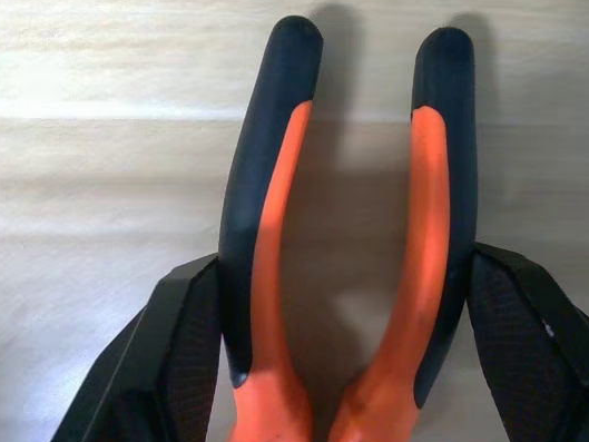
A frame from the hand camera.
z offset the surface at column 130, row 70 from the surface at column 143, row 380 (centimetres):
5
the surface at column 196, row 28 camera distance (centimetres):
11
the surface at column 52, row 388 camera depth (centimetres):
11
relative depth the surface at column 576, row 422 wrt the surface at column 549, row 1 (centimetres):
-5
